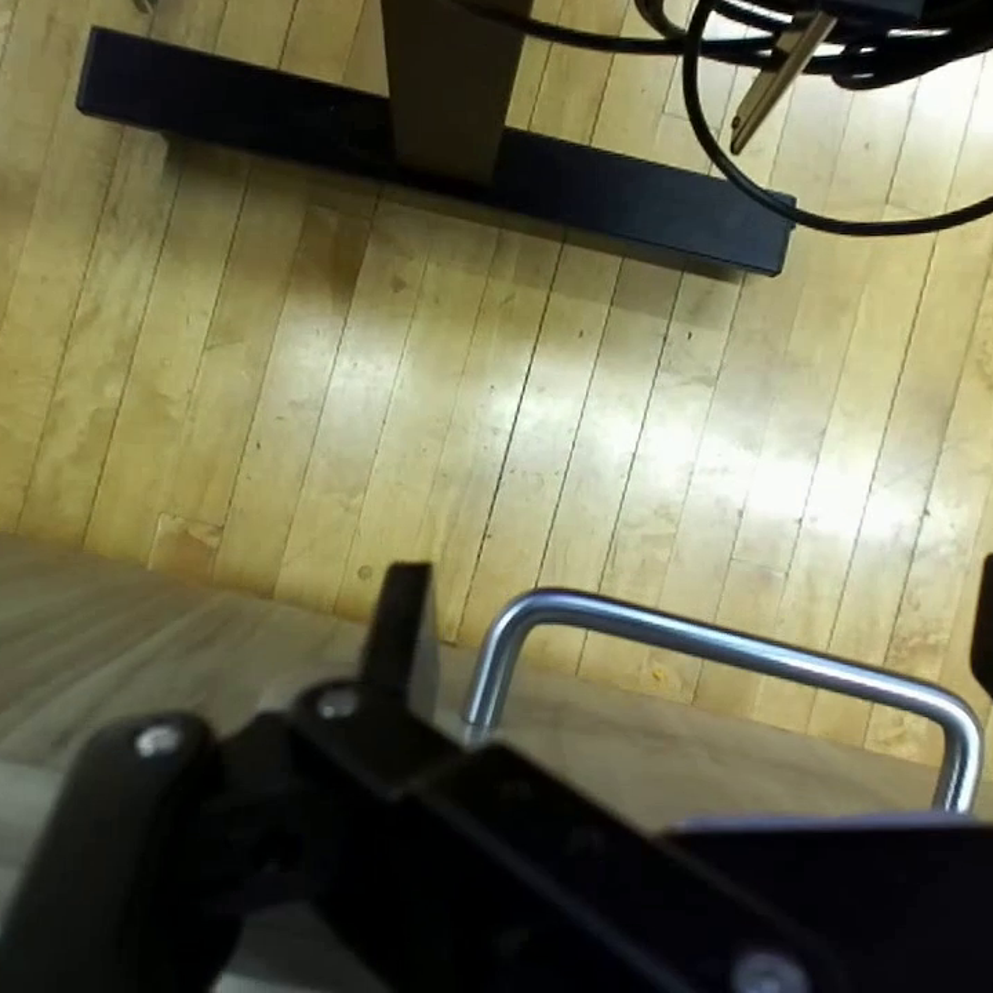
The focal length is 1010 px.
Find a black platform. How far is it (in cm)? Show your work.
Position in the image: (653, 211)
Opposite edges: (83, 69), (787, 245)
Size in the image = sqrt((787 - 83)**2 + (245 - 69)**2) = 726 px
True size ~ 61.3 cm
Distance from the camera = focal length * true size / size in the image = 1010 * 61.3 / 726 = 85.3 cm
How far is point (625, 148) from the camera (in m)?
0.91
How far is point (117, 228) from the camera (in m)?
0.90
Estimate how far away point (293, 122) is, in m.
0.84
